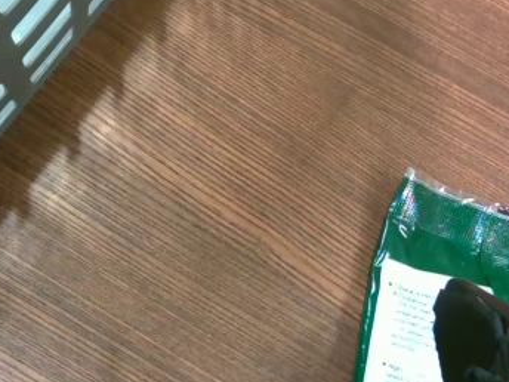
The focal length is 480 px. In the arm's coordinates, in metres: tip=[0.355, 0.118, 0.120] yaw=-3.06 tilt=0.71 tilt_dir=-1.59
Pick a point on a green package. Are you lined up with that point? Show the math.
Green package: pixel (457, 236)
Spot straight below the gripper: (163, 281)
Gap right in the image ≈ 0.146 m
Gap up in the image ≈ 0.022 m
Image right, in the arm's axes = (cos(yaw), sin(yaw)) = (cos(-3.06), sin(-3.06)) = (-0.997, -0.082)
Image up, in the arm's axes = (-sin(yaw), cos(yaw)) = (0.082, -0.997)
Move = gap right × image right + gap up × image up = 0.146 × (-0.997, -0.082) + 0.022 × (0.082, -0.997) = (-0.144, -0.034) m
Target = tip + move = (0.355, 0.118) + (-0.144, -0.034) = (0.211, 0.084) m
Length of the move = √((-0.144)² + (-0.034)²) = 0.148 m
Lined up (within 0.02 m)? 0.148 ≥ 0.02, so no
